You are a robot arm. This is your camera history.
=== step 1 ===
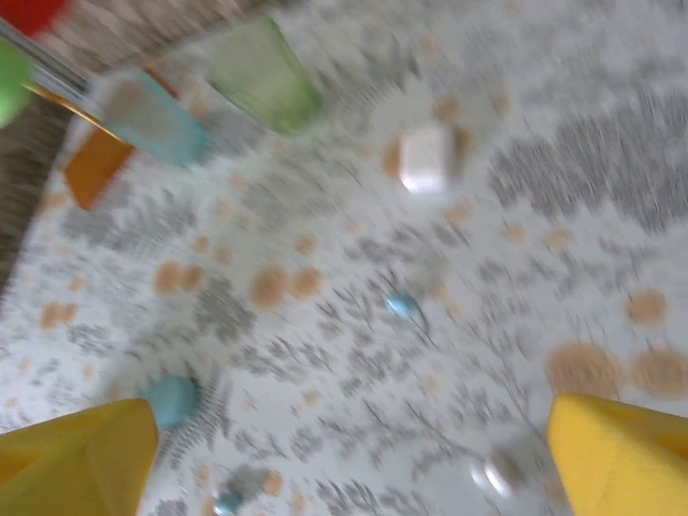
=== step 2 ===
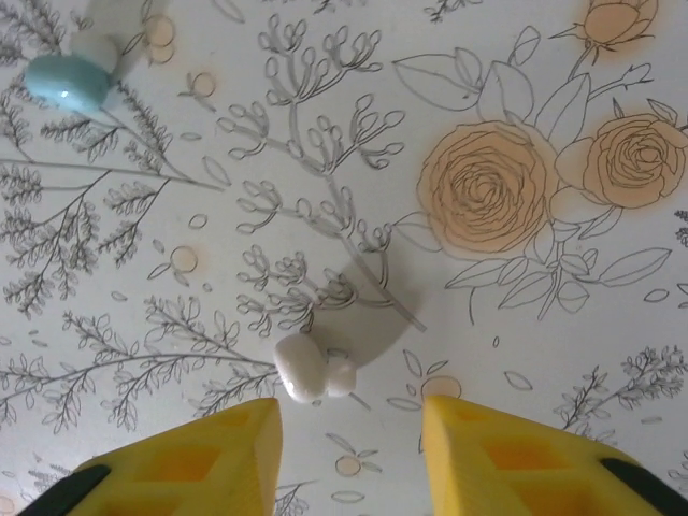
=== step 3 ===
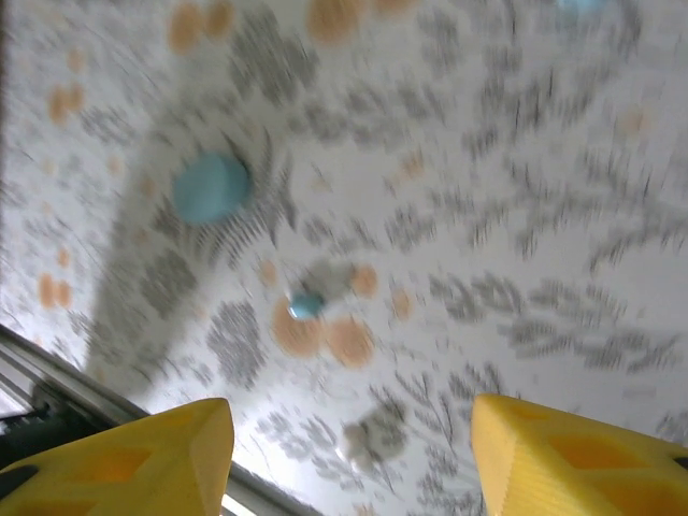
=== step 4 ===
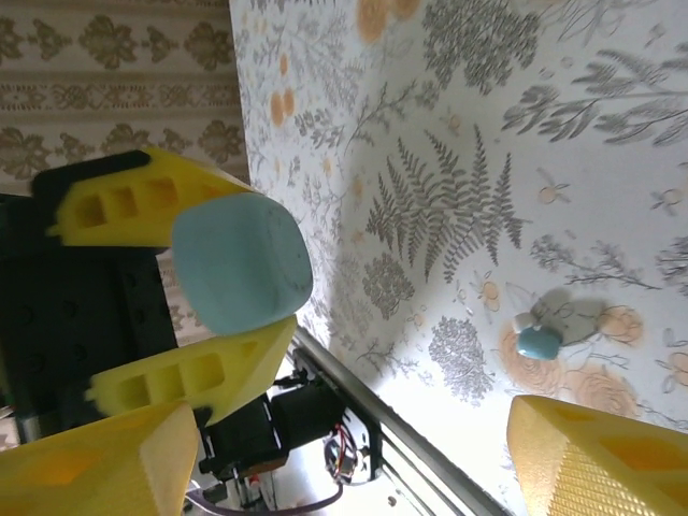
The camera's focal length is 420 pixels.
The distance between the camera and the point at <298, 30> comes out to 40 centimetres.
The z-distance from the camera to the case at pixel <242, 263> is 12 centimetres.
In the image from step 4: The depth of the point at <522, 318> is 22 centimetres.
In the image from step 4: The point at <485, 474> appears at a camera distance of 28 centimetres.
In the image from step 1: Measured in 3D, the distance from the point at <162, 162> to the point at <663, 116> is 53 centimetres.
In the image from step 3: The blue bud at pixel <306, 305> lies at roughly 25 centimetres from the camera.
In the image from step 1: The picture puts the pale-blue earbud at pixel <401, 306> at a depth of 31 centimetres.
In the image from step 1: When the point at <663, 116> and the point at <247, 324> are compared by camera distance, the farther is the point at <247, 324>.
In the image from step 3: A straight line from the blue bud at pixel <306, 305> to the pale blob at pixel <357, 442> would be 8 centimetres long.
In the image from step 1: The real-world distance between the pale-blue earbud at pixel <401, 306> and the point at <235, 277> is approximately 18 centimetres.
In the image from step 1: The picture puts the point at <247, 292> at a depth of 40 centimetres.
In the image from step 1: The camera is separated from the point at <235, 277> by 42 centimetres.
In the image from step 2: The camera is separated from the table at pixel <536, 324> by 13 centimetres.
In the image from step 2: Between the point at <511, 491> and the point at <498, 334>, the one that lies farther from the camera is the point at <498, 334>.
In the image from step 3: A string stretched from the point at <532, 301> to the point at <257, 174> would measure 19 centimetres.
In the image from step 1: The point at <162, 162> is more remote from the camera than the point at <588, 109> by 24 centimetres.
